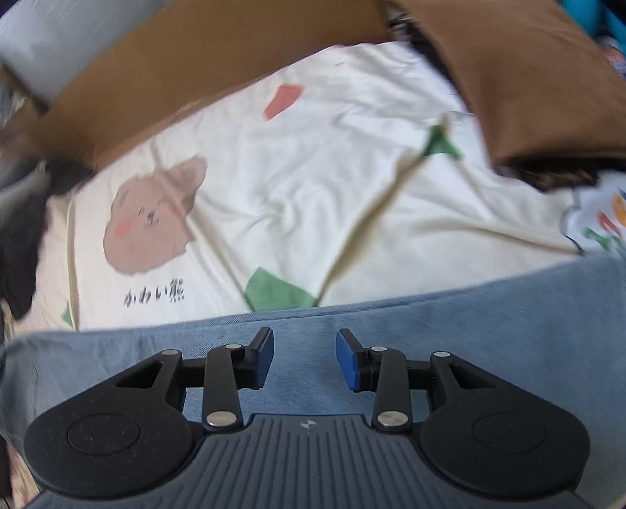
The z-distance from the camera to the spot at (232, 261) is 0.264 metres.
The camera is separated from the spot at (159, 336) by 0.242 metres.
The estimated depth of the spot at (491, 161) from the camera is 0.202 metres.
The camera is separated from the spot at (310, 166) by 0.288 metres.
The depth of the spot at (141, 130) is 0.539 metres.
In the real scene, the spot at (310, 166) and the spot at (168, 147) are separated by 0.276 metres, point to point.
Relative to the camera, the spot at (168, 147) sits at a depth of 0.405 metres.
